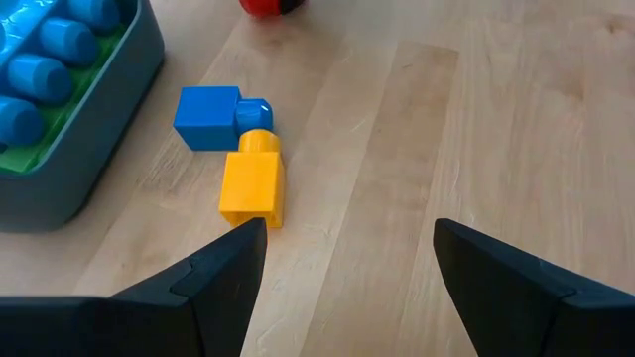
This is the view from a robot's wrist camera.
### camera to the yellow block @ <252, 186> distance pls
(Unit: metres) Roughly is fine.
I'd estimate 0.18 m.

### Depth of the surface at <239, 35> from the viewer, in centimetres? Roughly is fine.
28 cm, roughly.

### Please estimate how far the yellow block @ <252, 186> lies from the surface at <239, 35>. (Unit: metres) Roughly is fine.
It comes to 0.16 m.

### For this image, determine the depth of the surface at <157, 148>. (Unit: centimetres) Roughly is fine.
The camera is 23 cm from the surface at <157, 148>.

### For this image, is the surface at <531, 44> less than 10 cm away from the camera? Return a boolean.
False

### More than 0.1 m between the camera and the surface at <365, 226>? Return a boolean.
True

